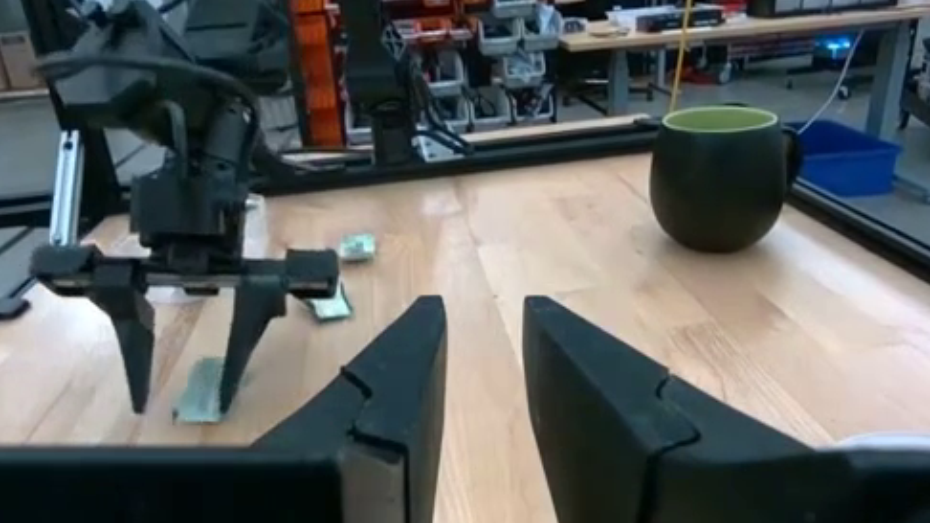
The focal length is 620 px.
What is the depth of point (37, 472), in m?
0.035
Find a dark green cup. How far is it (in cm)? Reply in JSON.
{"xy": [726, 159], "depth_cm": 46.3}
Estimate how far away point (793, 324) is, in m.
0.405
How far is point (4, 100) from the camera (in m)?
5.289
